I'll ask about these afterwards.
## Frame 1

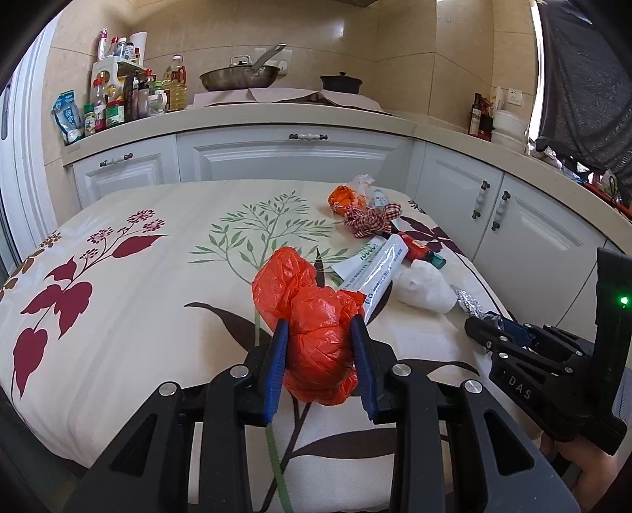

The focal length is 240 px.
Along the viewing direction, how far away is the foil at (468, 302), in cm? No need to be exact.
21
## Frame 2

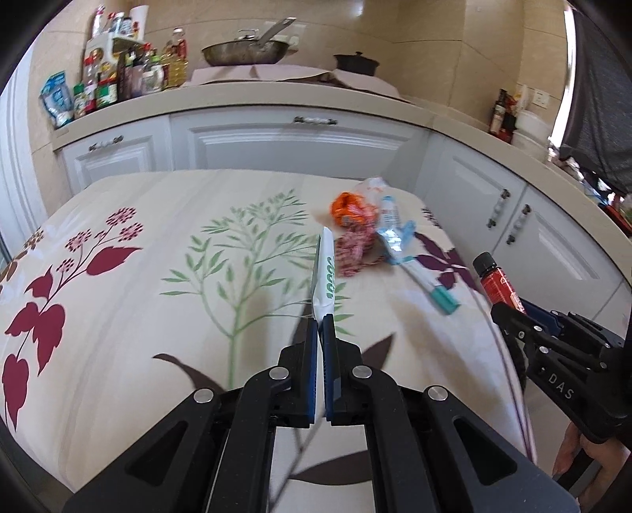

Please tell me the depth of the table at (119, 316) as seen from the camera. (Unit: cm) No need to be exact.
16
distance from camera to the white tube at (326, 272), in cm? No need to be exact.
15
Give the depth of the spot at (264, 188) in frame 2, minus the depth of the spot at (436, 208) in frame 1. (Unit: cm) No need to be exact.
-38
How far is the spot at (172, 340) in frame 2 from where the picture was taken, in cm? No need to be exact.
16
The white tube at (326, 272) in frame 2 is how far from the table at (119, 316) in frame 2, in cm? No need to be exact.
19
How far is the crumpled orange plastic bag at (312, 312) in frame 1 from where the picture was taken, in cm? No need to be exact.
11
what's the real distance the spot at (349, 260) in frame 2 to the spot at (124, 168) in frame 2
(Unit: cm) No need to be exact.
66
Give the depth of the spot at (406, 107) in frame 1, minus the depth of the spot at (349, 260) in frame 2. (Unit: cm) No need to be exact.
65
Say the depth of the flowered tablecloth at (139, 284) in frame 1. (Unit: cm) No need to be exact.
19
